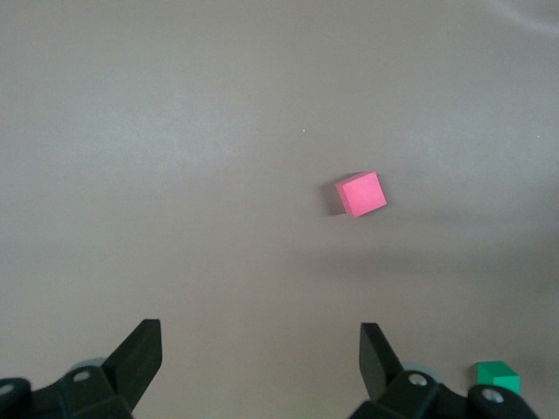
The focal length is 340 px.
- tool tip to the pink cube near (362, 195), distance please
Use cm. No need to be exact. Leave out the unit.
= 44
